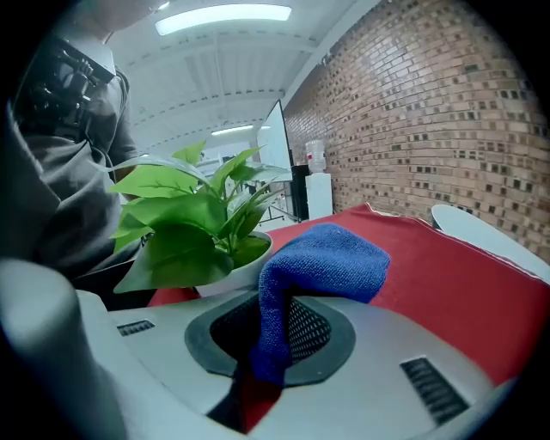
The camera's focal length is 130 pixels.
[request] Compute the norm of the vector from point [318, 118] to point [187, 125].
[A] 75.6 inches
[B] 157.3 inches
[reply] B
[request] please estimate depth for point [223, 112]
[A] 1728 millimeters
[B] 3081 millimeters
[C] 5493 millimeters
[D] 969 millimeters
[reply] B
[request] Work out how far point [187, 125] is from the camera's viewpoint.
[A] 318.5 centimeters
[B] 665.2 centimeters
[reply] A
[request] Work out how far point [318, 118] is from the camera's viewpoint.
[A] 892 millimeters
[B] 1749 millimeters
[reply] B
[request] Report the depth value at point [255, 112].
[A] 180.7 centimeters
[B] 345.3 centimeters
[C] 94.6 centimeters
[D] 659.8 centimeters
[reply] B
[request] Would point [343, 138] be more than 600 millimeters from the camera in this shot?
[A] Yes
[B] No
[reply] A
